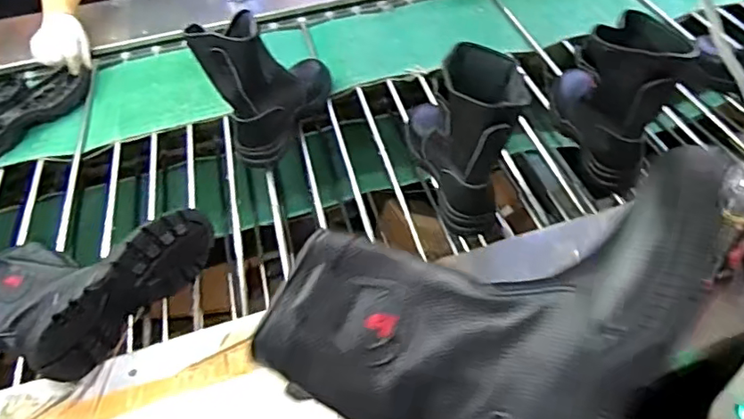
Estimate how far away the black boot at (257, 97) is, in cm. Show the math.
Opposite edges: (198, 25), (264, 167)
Real size ≈ 29.0 cm
Apparent size = √((264 - 198)² + (167 - 25)²) = 157 px
Focal length ≈ 560 px
Depth = focal length × real size / apparent size = 560 × 29.0 / 157 = 103.4 cm
